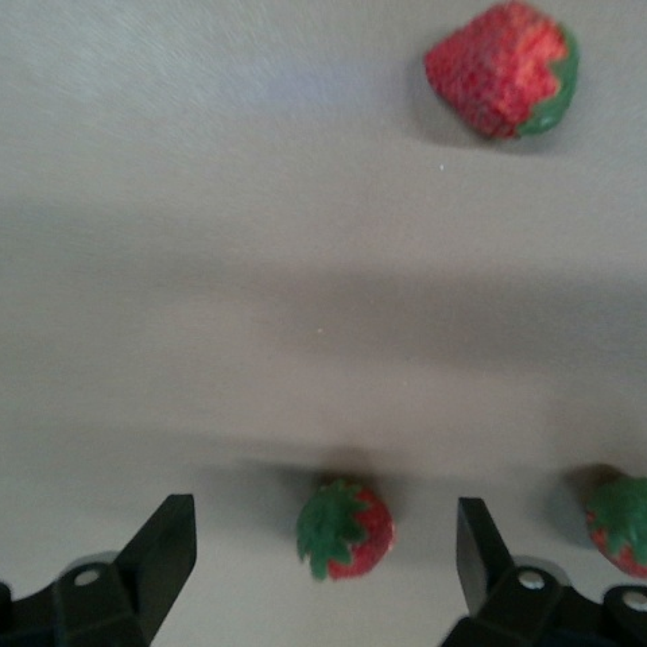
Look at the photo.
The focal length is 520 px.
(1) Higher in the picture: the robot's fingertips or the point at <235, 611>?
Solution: The robot's fingertips.
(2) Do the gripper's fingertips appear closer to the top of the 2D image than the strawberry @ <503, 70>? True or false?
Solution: False.
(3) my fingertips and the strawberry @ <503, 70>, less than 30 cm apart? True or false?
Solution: True.
